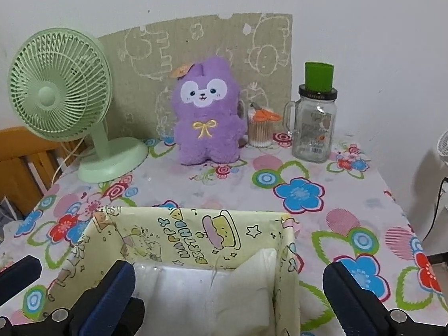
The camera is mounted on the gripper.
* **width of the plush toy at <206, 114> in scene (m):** 0.13
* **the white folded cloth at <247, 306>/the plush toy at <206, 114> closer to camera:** white folded cloth
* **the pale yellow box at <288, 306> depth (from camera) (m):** 0.15
